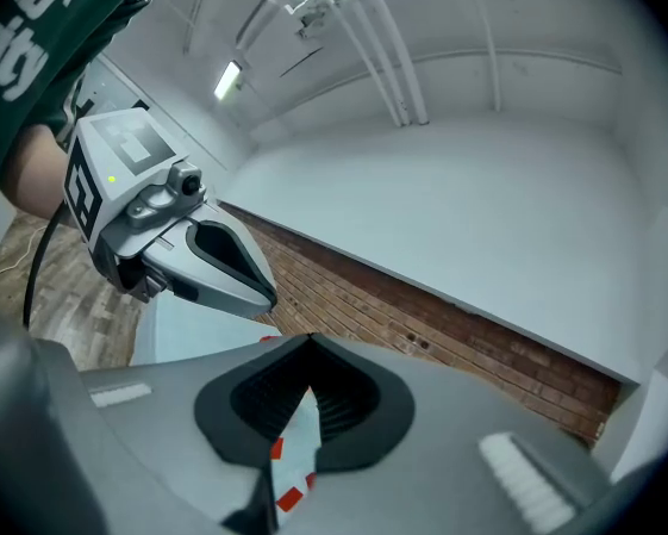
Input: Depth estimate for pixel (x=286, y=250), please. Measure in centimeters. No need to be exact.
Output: 157 centimeters
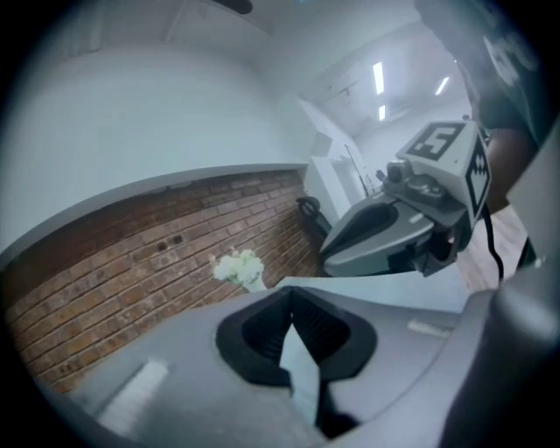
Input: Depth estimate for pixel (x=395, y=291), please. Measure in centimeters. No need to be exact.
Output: 31 centimeters
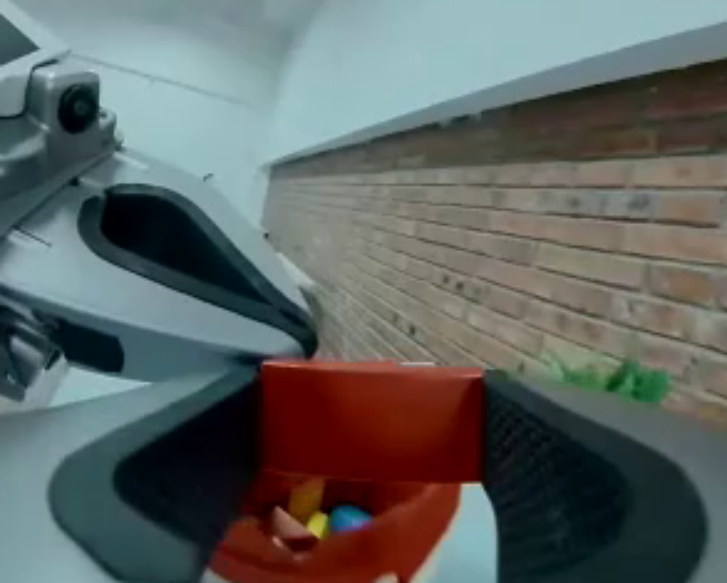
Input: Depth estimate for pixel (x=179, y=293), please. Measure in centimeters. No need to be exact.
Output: 11 centimeters
